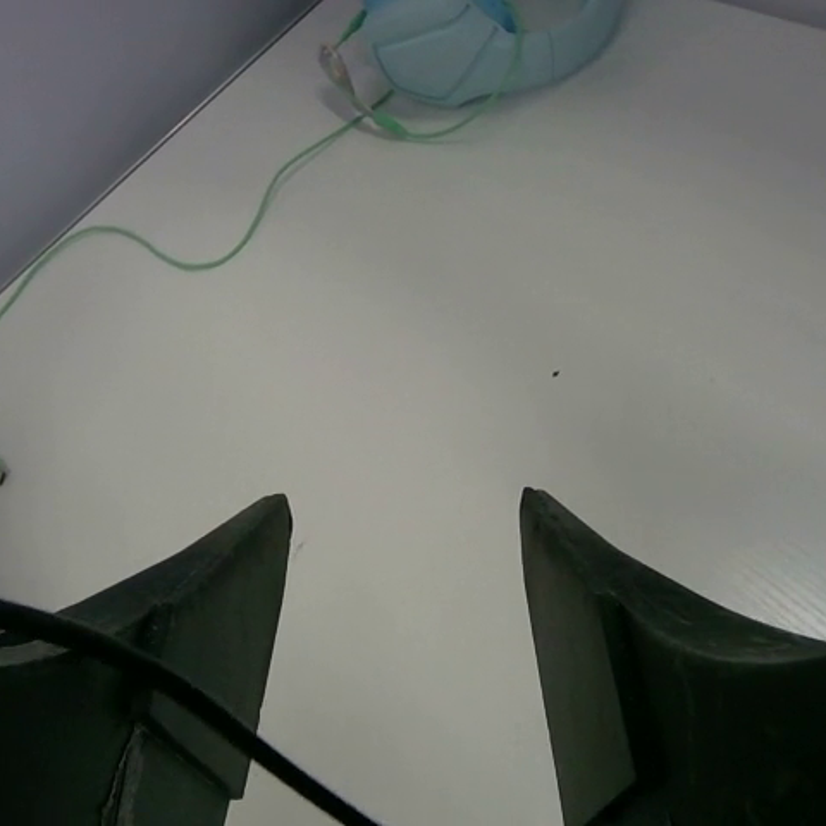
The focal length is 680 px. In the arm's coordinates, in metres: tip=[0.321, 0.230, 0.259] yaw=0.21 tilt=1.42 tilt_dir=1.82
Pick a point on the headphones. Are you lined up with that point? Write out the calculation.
Headphones: pixel (446, 52)
Spot straight below the gripper: (550, 685)
Gap right in the image ~ -0.020 m
Gap up in the image ~ 0.419 m
Image right, in the arm's axes = (cos(yaw), sin(yaw)) = (cos(0.21), sin(0.21)) = (0.978, 0.208)
Image up, in the arm's axes = (-sin(yaw), cos(yaw)) = (-0.208, 0.978)
Move = gap right * image right + gap up * image up = -0.020 * (0.978, 0.208) + 0.419 * (-0.208, 0.978) = (-0.107, 0.406) m
Target = tip + move = (0.321, 0.230) + (-0.107, 0.406) = (0.214, 0.636) m
Length of the move = sqrt((-0.107)**2 + 0.406**2) = 0.420 m
Lined up (within 0.02 m)? 0.420 >= 0.02, so no
